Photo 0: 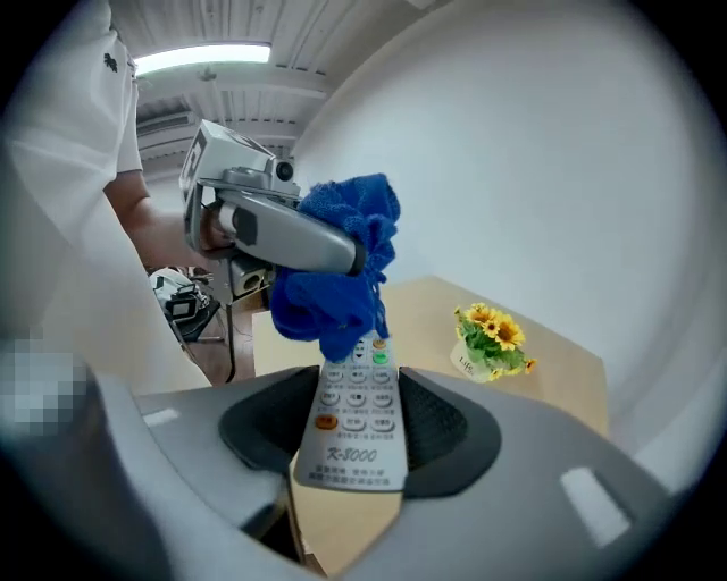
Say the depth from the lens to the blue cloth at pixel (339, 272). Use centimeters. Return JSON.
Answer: {"estimate_cm": 8.2}
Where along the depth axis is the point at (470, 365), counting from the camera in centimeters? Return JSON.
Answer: {"estimate_cm": 33.6}
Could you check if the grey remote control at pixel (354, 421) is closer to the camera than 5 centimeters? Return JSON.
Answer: {"estimate": false}
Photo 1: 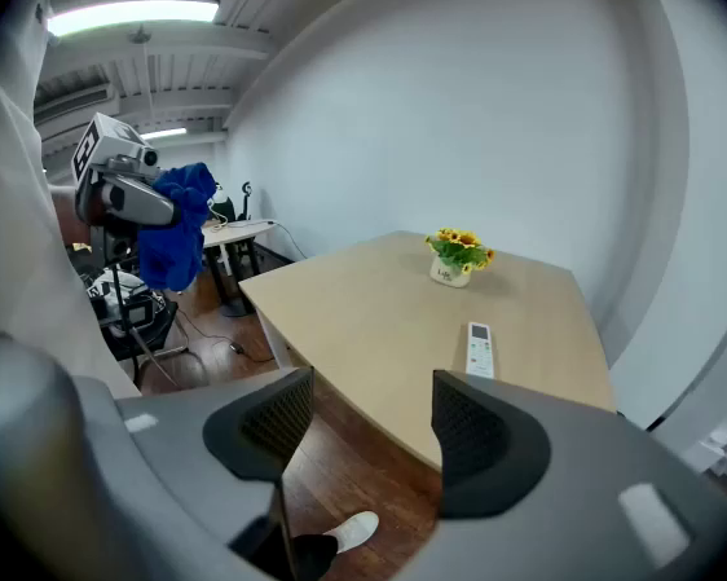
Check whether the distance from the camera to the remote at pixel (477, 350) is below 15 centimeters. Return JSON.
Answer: {"estimate": false}
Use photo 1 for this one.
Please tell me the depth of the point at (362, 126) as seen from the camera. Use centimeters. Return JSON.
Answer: {"estimate_cm": 103.4}
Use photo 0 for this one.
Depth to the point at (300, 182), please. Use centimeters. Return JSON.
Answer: {"estimate_cm": 290.8}
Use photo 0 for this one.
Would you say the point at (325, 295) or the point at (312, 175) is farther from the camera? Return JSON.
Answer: {"estimate": "point at (312, 175)"}
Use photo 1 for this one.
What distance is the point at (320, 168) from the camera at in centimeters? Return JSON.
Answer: {"estimate_cm": 144.3}
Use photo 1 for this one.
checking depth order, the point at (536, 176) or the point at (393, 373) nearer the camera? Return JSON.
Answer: {"estimate": "point at (393, 373)"}
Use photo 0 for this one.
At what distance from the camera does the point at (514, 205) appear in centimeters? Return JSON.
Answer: {"estimate_cm": 55.0}
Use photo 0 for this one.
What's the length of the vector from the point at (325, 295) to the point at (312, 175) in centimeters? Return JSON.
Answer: {"estimate_cm": 296.1}
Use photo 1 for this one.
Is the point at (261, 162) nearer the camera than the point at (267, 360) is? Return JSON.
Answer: {"estimate": false}
